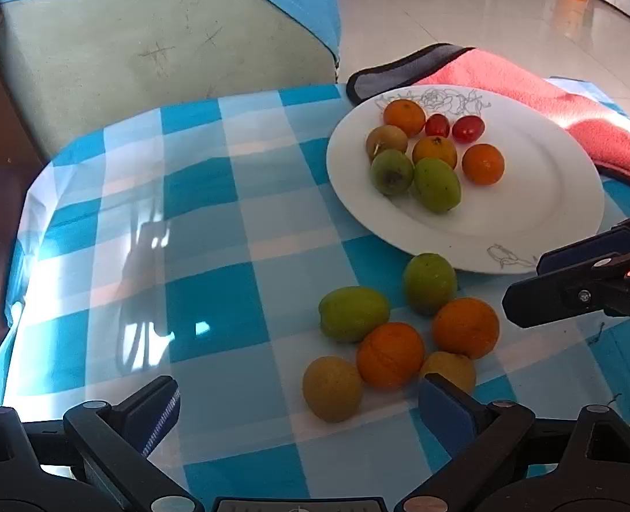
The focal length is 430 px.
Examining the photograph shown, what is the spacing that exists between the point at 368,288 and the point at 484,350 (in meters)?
0.066

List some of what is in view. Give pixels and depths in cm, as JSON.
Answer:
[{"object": "loose fruit", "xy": [401, 330], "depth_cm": 19.6}, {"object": "plate", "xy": [554, 202], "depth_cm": 26.6}]

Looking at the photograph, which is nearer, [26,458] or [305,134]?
[26,458]

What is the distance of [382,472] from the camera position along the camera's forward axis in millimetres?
177

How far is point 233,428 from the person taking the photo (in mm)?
194

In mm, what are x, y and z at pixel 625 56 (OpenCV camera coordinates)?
(1246, -814, 1259)

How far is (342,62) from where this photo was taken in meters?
1.093

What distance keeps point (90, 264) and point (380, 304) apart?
0.652 ft

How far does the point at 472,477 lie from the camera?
0.066 metres

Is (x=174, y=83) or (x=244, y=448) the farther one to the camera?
(x=174, y=83)

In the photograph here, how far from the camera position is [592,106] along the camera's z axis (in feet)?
1.001

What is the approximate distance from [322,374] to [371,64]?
1.074 meters

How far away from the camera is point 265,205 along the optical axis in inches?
11.49

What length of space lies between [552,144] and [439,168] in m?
0.125

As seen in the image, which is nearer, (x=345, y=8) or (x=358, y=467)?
(x=358, y=467)

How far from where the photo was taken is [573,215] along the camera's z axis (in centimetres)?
25.2

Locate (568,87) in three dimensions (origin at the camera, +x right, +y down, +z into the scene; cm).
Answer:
(28.1, -19.0, 39.3)

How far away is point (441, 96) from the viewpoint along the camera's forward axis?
343 mm
